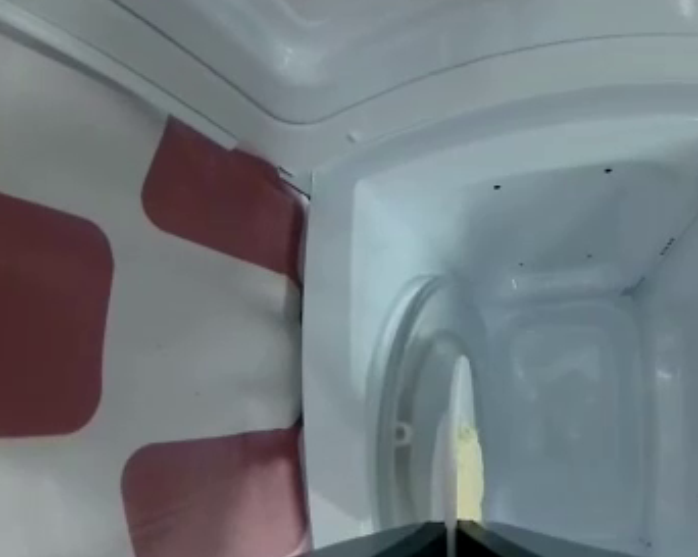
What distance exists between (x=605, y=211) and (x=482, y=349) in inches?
6.93

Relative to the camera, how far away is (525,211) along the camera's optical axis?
18.3cm

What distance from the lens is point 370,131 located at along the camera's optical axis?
5.06 inches

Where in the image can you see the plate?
(456,429)

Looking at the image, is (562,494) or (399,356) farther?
(562,494)

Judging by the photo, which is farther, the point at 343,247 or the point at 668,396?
the point at 668,396

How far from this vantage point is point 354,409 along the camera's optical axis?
113 mm

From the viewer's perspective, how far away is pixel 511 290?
29.1 centimetres

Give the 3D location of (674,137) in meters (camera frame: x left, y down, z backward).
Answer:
(-0.119, -0.068, -0.080)

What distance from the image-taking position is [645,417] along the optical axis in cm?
18.7

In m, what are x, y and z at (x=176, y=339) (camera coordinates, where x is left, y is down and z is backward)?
(0.066, 0.020, -0.115)

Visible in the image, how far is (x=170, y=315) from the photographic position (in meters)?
0.116

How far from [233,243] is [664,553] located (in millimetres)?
397

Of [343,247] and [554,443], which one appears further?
[554,443]

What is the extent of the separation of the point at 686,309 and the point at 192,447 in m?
0.308

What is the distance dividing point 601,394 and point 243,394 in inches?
12.82

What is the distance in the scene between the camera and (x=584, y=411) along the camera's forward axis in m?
0.236

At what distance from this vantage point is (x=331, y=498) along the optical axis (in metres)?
0.104
